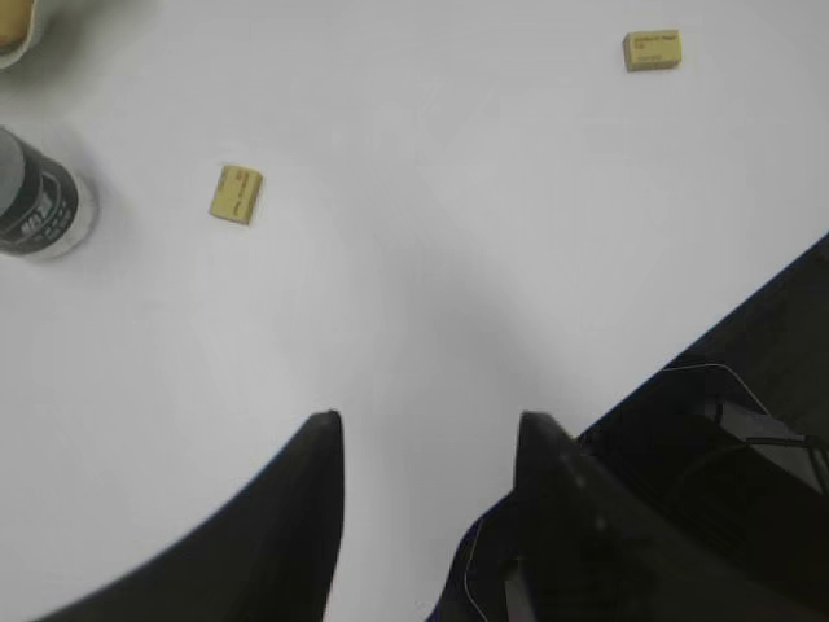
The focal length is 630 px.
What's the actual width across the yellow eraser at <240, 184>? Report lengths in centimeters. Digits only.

2.2

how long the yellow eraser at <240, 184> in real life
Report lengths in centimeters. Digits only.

3.2

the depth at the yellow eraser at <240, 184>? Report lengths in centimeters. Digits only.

37.3

